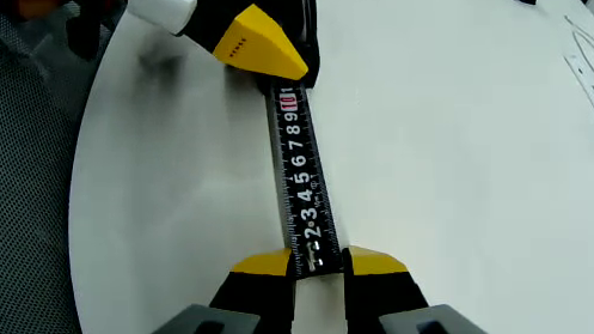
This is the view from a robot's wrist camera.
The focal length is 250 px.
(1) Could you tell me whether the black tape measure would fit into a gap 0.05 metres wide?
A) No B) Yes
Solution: B
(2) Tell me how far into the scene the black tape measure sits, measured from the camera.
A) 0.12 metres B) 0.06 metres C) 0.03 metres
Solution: A
